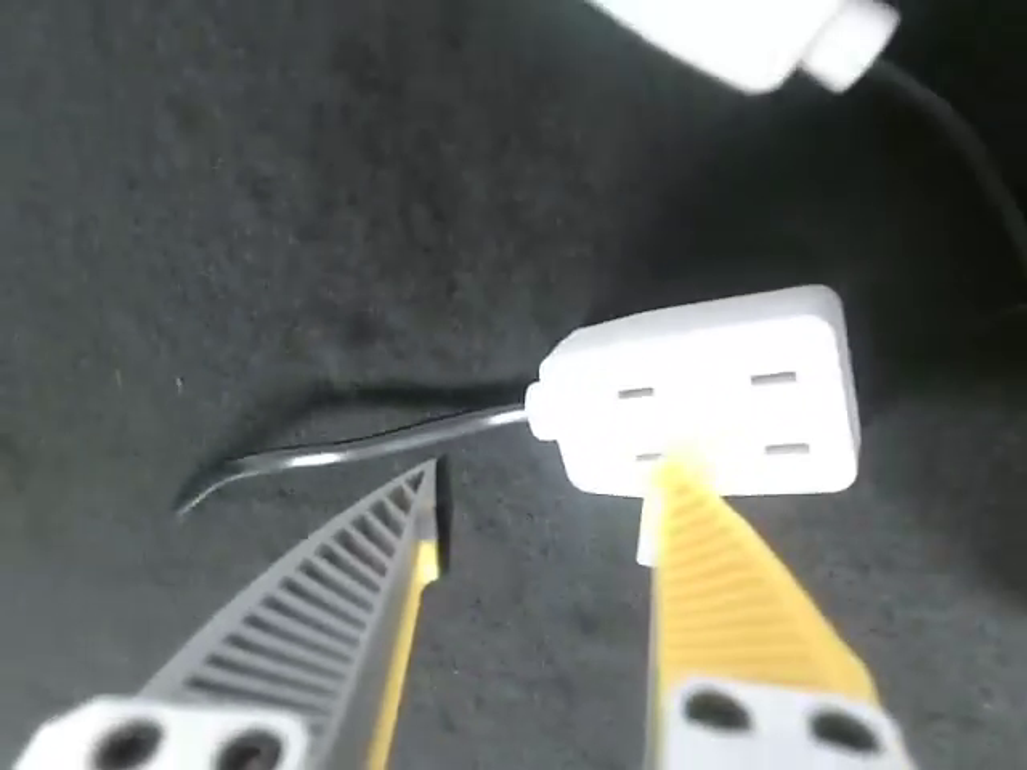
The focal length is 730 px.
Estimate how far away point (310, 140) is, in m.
0.153
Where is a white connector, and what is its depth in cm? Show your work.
Position in the image: (735, 384)
Edge pixels: (533, 431), (852, 384)
Apparent size = sqrt((852 - 533)^2 + (431 - 384)^2) = 322 px
Real size ≈ 5.1 cm
Depth = focal length * real size / apparent size = 730 * 5.1 / 322 = 11.6 cm
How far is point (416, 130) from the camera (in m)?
0.142
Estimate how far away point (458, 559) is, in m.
0.176
